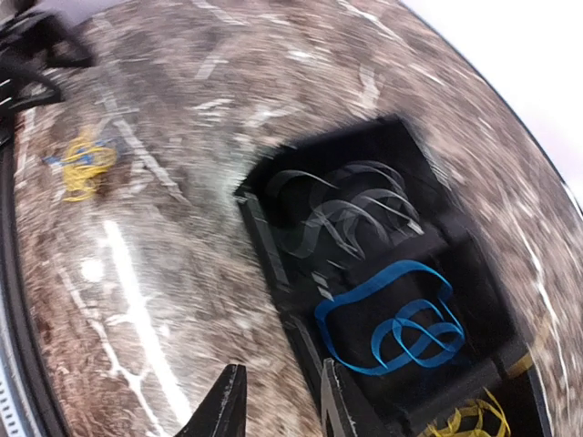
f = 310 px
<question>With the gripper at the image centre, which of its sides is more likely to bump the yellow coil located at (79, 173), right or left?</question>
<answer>left</answer>
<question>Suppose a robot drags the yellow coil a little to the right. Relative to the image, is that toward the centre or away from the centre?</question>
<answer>toward the centre</answer>
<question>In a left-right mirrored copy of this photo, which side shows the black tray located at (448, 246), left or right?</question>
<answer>left</answer>
